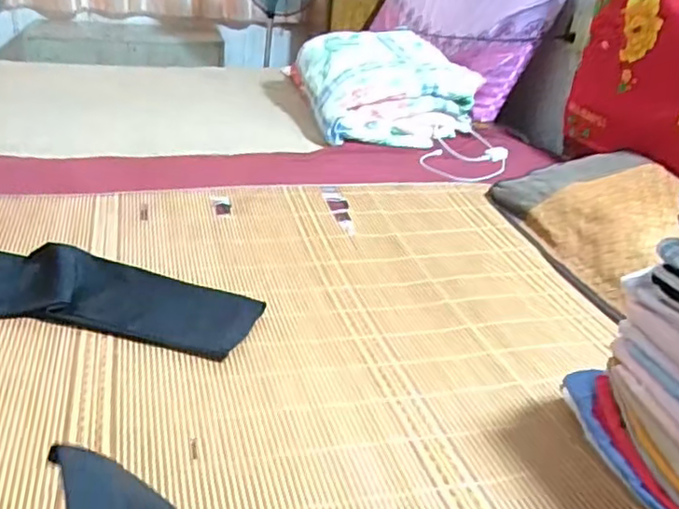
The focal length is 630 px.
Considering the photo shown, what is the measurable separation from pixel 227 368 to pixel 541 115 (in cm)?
137.8

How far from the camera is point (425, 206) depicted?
1246 millimetres

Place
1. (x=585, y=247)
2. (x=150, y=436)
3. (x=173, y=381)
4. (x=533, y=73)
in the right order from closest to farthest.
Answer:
1. (x=150, y=436)
2. (x=173, y=381)
3. (x=585, y=247)
4. (x=533, y=73)

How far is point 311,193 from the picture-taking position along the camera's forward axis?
1242 mm

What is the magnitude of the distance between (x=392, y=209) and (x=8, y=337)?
0.713 metres

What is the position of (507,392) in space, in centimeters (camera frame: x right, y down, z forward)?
(20.9, 17.1, 79.1)

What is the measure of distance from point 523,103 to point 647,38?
1.709 feet

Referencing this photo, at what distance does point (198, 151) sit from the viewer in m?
1.427

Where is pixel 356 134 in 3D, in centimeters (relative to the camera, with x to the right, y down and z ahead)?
(4.1, -29.2, 153.3)

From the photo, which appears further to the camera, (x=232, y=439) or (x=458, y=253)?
(x=458, y=253)

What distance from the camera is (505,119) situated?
187.3 centimetres

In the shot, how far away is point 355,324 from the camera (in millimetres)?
895

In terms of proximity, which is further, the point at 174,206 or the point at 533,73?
the point at 533,73

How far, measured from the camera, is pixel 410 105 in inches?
62.42

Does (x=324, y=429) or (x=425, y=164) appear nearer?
(x=324, y=429)

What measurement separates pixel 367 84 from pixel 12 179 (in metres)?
0.847

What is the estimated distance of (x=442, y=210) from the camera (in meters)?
1.239

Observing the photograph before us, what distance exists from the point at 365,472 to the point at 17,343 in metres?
0.444

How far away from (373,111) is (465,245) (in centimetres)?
55.5

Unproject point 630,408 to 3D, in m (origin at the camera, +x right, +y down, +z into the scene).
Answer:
(0.310, 0.165, 0.687)

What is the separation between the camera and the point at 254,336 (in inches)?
32.50

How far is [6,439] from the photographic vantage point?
60.8 cm

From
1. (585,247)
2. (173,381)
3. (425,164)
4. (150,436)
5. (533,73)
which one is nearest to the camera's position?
(150,436)
